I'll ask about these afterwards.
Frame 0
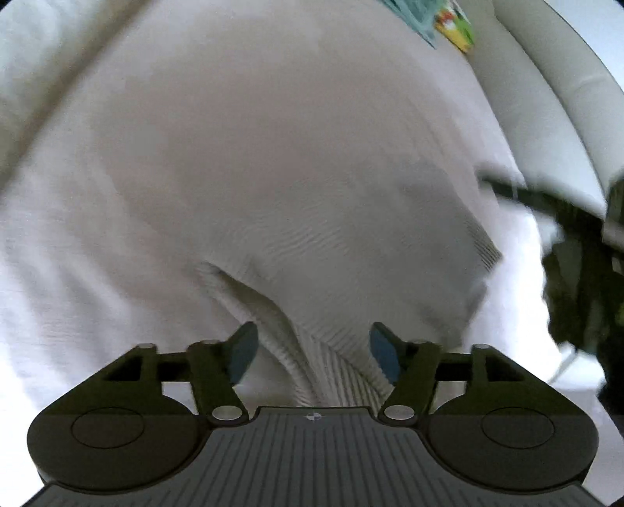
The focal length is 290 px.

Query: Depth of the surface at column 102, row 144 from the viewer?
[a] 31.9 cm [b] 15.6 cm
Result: [b] 15.6 cm
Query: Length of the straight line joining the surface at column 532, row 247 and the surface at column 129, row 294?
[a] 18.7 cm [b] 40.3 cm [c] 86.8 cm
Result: [c] 86.8 cm
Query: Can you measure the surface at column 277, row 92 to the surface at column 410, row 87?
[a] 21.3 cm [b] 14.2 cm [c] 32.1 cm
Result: [c] 32.1 cm
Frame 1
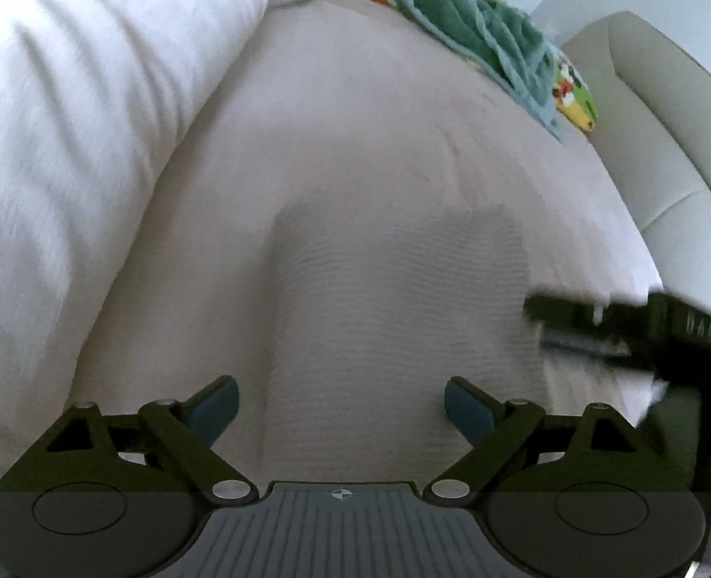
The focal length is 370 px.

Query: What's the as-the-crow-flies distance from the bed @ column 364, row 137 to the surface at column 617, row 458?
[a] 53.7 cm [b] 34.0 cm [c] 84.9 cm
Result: [b] 34.0 cm
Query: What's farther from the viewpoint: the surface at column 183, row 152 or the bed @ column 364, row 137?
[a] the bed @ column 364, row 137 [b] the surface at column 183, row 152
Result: [a] the bed @ column 364, row 137
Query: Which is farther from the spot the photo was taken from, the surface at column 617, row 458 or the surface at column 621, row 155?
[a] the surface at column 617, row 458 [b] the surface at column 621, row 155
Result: [b] the surface at column 621, row 155
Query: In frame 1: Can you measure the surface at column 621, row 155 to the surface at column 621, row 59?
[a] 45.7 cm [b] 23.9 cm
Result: [a] 45.7 cm
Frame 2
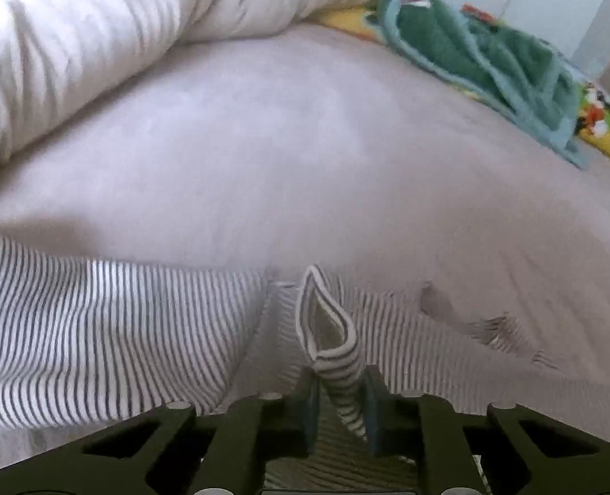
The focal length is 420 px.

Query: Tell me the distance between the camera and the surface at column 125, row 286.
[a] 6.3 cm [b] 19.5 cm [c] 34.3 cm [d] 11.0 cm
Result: [b] 19.5 cm
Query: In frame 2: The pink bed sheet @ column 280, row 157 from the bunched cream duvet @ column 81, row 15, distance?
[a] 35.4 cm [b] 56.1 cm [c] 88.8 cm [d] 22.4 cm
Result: [d] 22.4 cm
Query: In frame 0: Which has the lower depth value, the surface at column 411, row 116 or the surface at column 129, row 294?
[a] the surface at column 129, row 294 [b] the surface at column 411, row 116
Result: [a] the surface at column 129, row 294
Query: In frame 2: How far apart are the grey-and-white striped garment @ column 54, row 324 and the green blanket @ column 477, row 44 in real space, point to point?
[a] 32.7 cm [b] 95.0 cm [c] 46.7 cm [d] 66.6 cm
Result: [b] 95.0 cm
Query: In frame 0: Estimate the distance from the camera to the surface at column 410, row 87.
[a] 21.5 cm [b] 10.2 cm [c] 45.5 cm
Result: [c] 45.5 cm
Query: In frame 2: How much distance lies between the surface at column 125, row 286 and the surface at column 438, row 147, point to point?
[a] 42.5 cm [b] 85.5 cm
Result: [a] 42.5 cm
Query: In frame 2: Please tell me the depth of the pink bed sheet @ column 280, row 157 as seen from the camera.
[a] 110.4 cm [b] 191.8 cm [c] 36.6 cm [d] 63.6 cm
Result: [c] 36.6 cm
